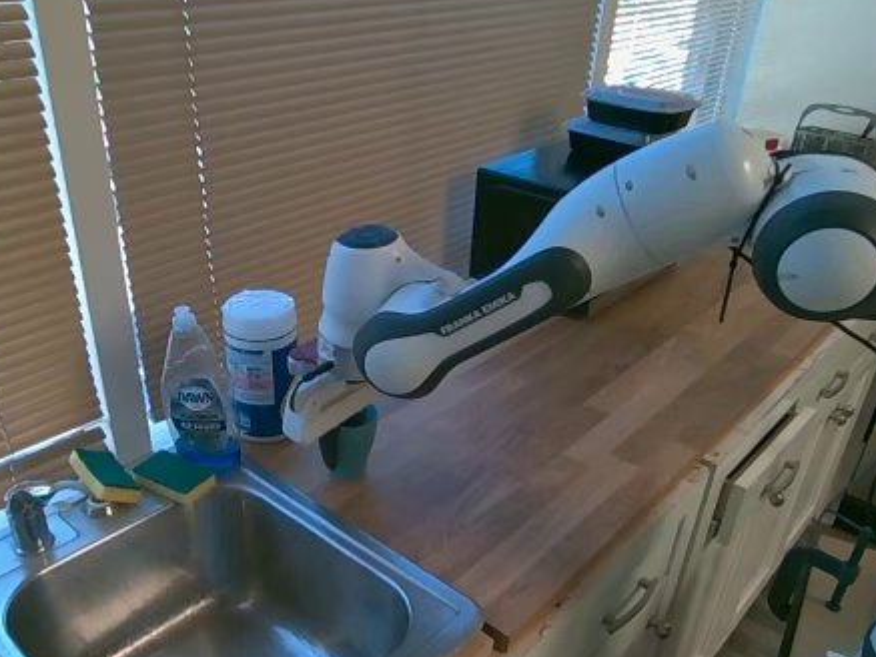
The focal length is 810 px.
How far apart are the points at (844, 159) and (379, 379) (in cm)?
45.5
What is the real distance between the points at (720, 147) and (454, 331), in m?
0.278
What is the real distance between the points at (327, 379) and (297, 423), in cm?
6.4
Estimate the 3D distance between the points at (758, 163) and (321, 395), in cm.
50.8
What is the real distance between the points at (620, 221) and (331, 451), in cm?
48.8
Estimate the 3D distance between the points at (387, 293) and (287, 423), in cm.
20.5
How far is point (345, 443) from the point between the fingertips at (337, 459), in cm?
2.5
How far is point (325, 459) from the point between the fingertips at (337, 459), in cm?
3.0
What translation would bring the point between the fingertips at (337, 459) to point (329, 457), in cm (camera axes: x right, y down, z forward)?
-1.1, -0.6, -3.6
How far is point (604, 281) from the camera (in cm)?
75.4
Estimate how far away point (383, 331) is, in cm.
82.5
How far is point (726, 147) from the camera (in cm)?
67.8
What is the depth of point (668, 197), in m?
0.702
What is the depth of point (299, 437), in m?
0.982
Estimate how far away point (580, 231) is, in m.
0.741
